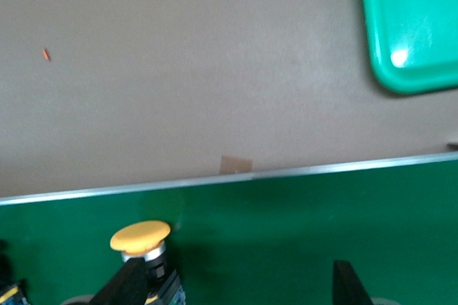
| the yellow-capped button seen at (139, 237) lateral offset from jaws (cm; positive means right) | -7.1 |
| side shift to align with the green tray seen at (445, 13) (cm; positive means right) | 16.5 |
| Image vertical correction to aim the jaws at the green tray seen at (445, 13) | up |
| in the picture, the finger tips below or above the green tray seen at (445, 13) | below |
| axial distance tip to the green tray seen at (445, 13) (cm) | 12.0 |
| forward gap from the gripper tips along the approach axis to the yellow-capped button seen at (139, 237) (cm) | 4.9 |
